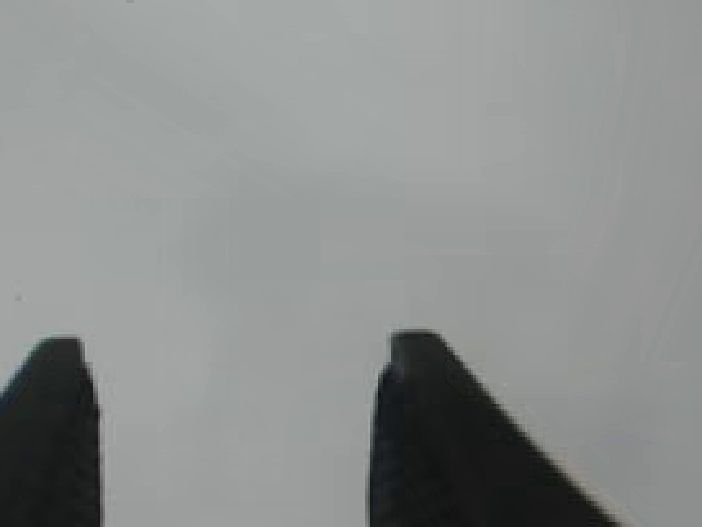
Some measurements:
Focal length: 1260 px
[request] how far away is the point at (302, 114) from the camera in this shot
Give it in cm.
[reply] 34.9
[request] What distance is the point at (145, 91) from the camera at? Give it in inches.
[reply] 12.9
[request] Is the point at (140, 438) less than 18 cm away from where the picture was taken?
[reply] no
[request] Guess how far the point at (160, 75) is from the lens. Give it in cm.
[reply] 33.0
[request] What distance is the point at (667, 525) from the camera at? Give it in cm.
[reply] 42.8
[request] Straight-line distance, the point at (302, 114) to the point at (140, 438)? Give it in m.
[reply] 0.099
